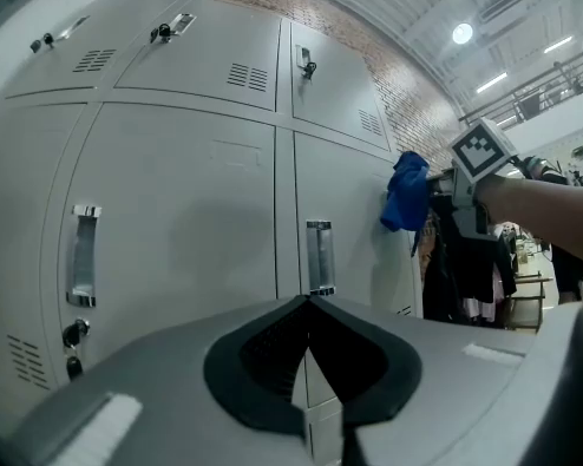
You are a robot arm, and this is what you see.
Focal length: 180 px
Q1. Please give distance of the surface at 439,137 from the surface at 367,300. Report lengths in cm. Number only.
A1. 333.2

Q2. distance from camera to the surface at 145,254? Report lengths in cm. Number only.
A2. 16.5

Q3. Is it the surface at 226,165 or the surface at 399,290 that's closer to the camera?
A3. surface at 226,165

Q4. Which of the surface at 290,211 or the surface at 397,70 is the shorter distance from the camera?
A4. surface at 290,211

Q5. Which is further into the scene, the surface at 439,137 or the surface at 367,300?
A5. surface at 439,137

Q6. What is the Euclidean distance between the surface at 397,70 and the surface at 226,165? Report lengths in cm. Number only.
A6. 374.1

